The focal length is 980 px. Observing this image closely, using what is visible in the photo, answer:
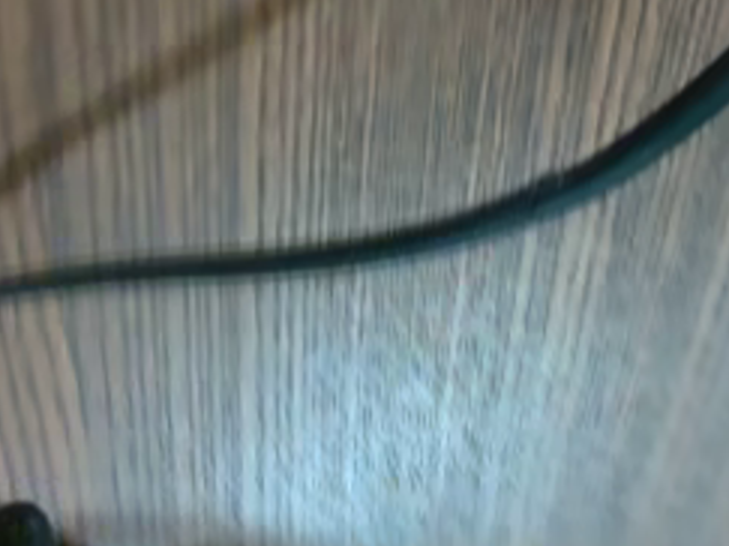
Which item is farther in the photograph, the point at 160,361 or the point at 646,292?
the point at 160,361

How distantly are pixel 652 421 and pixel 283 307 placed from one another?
0.07 m

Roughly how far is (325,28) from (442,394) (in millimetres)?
65

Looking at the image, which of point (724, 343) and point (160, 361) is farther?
point (160, 361)

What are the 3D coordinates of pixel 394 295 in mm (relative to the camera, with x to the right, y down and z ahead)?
(5, 3, 159)

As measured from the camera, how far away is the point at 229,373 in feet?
0.57

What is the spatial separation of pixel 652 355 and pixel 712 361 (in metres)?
0.01

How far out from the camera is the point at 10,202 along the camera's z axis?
0.16 m

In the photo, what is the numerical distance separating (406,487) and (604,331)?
0.159 ft

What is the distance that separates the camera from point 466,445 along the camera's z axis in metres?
0.17

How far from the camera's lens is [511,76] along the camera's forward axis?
137 mm

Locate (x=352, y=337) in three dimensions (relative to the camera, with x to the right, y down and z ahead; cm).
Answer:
(-0.1, 1.0, 16.5)

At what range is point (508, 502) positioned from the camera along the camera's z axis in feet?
0.58

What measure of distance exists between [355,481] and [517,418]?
0.107ft

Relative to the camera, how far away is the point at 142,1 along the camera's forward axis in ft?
0.47

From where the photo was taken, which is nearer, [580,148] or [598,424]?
[580,148]

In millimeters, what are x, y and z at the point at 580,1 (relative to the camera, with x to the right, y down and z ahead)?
(30, -37, 130)

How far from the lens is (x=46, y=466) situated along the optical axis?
0.19m

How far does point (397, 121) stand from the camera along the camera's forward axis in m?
0.14

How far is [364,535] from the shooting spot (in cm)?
18.8

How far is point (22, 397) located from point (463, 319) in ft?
0.26
